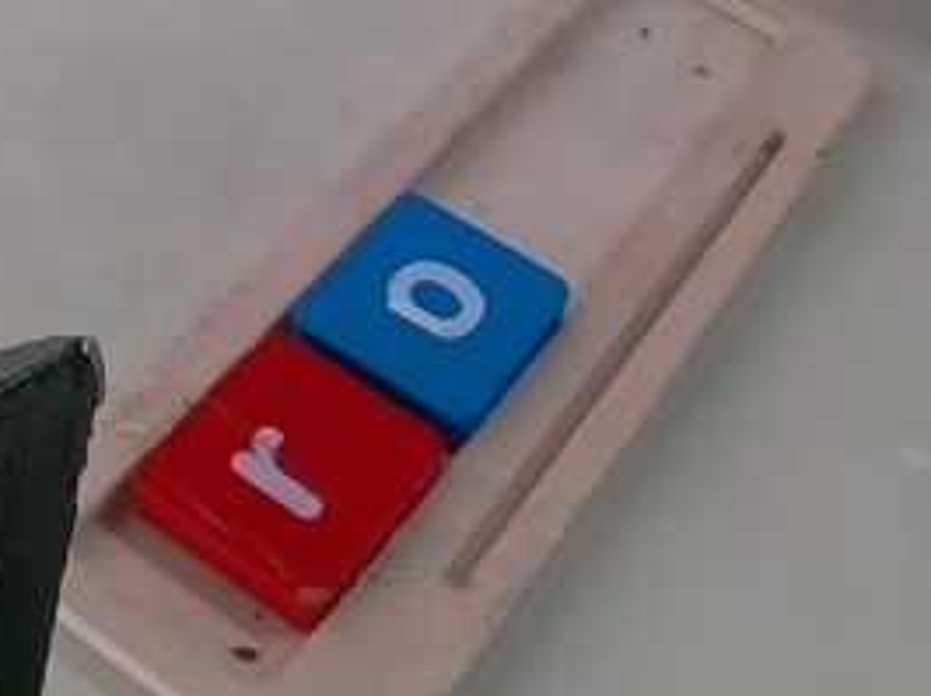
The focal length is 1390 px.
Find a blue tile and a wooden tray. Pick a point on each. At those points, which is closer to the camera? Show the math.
Blue tile: at (432, 306), depth ≈ 20.2 cm
Wooden tray: at (642, 120), depth ≈ 23.9 cm
Compare the depths: 20.2 < 23.9
Closer: blue tile
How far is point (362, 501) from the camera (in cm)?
18.0
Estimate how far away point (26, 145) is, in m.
0.213
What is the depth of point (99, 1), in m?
0.235
